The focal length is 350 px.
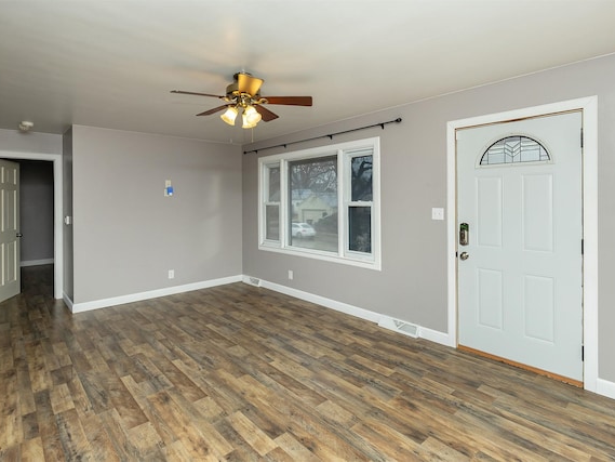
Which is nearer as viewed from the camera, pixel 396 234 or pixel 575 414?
pixel 575 414

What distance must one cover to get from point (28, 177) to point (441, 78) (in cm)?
881

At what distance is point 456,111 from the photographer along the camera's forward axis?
336cm

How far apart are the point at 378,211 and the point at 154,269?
3427 millimetres

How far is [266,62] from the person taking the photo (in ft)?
8.46

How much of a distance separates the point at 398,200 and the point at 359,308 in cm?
142

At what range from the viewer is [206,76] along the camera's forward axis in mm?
2844

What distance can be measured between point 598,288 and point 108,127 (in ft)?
18.0

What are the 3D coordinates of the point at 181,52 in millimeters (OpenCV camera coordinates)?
(-877, -1235, 2419)

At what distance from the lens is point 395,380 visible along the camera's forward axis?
283cm

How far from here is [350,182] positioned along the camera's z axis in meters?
4.54

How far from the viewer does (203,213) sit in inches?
226

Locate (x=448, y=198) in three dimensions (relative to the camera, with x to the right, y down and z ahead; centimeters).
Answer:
(137, -32, 345)

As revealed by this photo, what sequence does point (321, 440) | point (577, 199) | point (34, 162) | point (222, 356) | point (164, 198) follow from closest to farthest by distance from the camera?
point (321, 440)
point (577, 199)
point (222, 356)
point (164, 198)
point (34, 162)

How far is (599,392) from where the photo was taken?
265 centimetres

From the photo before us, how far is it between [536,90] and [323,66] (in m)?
1.75

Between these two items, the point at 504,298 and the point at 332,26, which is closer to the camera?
the point at 332,26

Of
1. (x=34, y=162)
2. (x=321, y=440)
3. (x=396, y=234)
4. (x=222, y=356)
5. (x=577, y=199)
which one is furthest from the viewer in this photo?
(x=34, y=162)

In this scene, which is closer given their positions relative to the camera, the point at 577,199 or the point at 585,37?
the point at 585,37

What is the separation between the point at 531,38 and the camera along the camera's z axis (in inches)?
90.4

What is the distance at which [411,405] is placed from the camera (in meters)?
2.49

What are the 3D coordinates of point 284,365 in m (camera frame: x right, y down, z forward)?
(-0.20, 1.18, 3.09)

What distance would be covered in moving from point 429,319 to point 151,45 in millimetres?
3412
